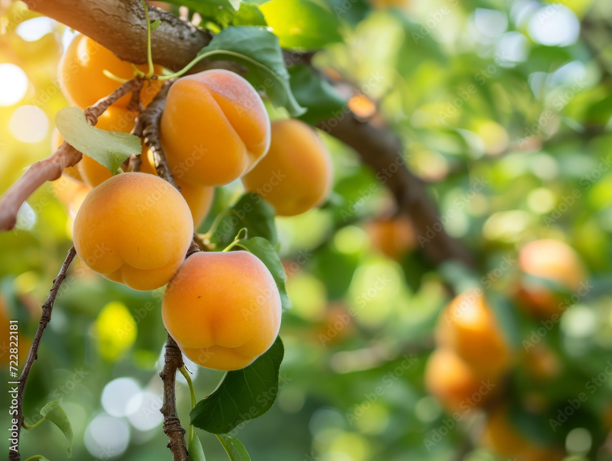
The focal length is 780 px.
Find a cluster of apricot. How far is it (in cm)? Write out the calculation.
Pixel: (166, 217)
Endpoints: (87, 38), (242, 366)
Span in the image = sqrt((242 - 87)^2 + (366 - 38)^2) = 363 px
Actual span ≈ 14.8 cm
Depth = focal length * actual span / span in the image = 780 * 14.8 / 363 = 31.8 cm
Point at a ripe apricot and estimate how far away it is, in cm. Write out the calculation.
Pixel: (223, 308)
Endpoints: (201, 252), (243, 367)
Span in the image = sqrt((243 - 201)^2 + (367 - 252)^2) = 122 px
Actual span ≈ 4.8 cm
Depth = focal length * actual span / span in the image = 780 * 4.8 / 122 = 30.7 cm
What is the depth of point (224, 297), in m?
0.30
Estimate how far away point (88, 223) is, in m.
0.30
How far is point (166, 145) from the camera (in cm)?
34.1
